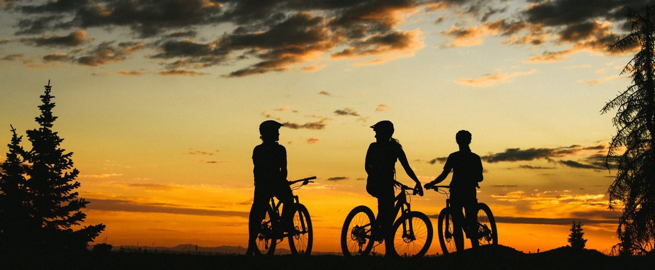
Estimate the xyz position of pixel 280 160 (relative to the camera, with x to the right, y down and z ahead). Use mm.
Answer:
(-916, 508, 11789)

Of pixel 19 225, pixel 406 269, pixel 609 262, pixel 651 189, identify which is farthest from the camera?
pixel 19 225

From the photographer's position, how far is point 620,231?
3272 centimetres

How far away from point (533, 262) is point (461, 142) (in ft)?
8.18

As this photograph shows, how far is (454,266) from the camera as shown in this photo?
9.67 meters

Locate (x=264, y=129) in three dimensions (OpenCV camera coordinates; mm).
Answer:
(-1213, -98, 11695)

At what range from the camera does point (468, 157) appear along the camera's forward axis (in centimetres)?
1147

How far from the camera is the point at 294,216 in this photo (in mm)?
12211

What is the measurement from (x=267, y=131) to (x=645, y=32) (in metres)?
26.7

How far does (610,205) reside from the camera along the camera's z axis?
32.3 meters

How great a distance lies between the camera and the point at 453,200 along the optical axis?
459 inches

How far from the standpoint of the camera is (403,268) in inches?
364

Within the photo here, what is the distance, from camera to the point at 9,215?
130 feet

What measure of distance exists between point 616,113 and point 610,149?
1945 millimetres

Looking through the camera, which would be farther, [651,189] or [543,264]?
[651,189]

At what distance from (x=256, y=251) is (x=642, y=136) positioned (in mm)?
26251

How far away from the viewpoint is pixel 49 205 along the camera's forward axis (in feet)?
134

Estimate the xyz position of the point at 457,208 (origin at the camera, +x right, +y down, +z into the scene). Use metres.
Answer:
(2.50, 1.41, 11.62)

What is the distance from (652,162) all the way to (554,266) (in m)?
24.1

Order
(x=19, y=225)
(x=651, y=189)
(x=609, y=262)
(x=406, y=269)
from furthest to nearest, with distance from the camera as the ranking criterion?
(x=19, y=225) > (x=651, y=189) > (x=609, y=262) > (x=406, y=269)

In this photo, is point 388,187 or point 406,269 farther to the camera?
point 388,187

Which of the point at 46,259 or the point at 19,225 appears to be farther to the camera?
the point at 19,225

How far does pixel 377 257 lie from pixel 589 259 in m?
4.09
